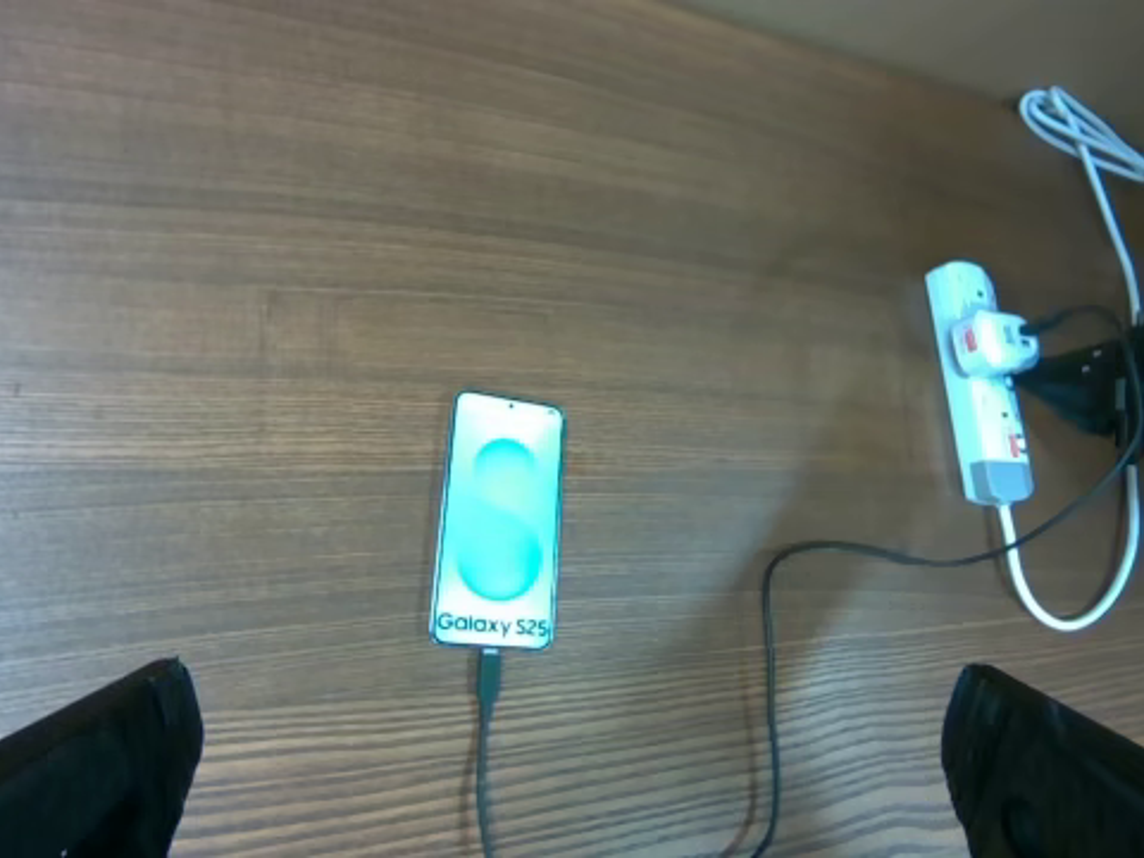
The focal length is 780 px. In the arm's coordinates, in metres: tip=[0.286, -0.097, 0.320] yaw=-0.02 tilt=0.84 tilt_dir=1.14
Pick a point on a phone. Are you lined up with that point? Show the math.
Phone: pixel (499, 520)
Where the gripper would land, going straight down: (309, 674)
Error right in the picture ≈ 0.094 m
Error up in the picture ≈ 0.085 m
Picture right, in the arm's axes = (cos(yaw), sin(yaw)) = (cos(-0.02), sin(-0.02)) = (1.000, -0.020)
Picture up, in the arm's axes = (-sin(yaw), cos(yaw)) = (0.020, 1.000)
Move = error right × picture right + error up × picture up = 0.094 × (1.000, -0.020) + 0.085 × (0.020, 1.000) = (0.096, 0.083) m
Target = tip + move = (0.286, -0.097) + (0.096, 0.083) = (0.382, -0.014) m
Distance to move = √(0.096² + 0.083²) = 0.127 m
Lined up (within 0.02 m)? 0.127 ≥ 0.02, so no
